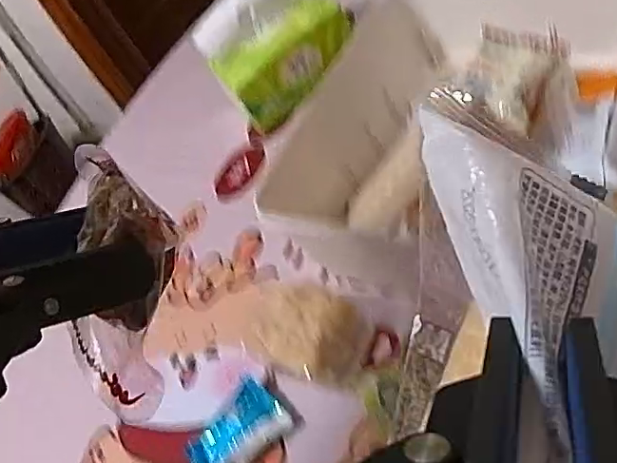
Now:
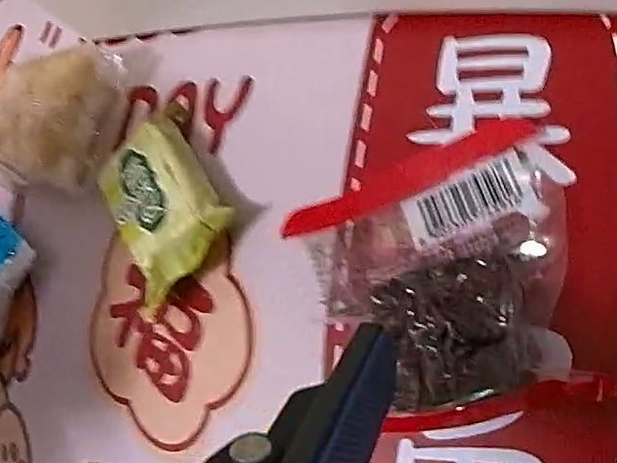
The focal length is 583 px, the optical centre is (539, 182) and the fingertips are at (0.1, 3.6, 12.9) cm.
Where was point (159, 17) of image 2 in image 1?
[403, 287]
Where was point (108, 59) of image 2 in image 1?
[359, 302]
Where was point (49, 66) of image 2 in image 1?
[315, 299]
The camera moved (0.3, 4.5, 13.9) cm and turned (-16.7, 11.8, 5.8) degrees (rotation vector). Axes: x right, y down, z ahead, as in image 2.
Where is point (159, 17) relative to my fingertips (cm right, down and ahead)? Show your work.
In image 1: (403, 287)
Lens distortion: too large to triangulate
Depth: about 20.0 cm
Right of the camera: about -16.0 cm
Down from the camera: about -6.9 cm
Offset = (right, down, depth) - fingertips = (-16.0, -6.9, 20.0) - (0.1, 3.6, 12.9) = (-16.1, -10.5, 7.1) cm
Between the fingers? no
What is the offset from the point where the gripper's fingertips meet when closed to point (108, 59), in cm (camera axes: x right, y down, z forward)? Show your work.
In image 1: (359, 302)
Lens distortion: too large to triangulate
Depth: about 19.6 cm
Right of the camera: about -18.5 cm
Down from the camera: about -5.3 cm
Offset = (right, down, depth) - fingertips = (-18.5, -5.3, 19.6) - (0.1, 3.6, 12.9) = (-18.6, -8.9, 6.7) cm
Between the fingers? no
